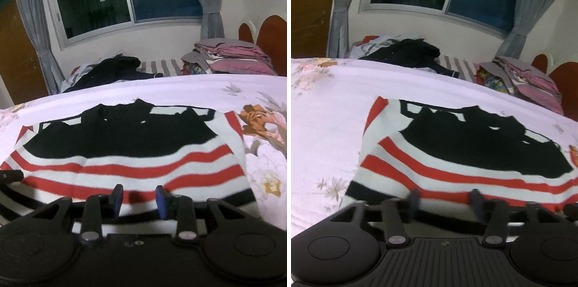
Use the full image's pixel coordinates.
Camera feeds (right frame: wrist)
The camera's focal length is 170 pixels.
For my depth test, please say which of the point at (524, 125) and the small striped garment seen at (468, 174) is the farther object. The point at (524, 125)
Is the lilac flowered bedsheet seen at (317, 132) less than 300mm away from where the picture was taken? Yes
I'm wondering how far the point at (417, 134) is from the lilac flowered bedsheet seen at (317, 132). 165mm
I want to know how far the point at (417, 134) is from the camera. 238mm
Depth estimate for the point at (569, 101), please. 1004mm
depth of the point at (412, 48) 995mm
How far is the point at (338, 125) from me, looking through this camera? 239mm
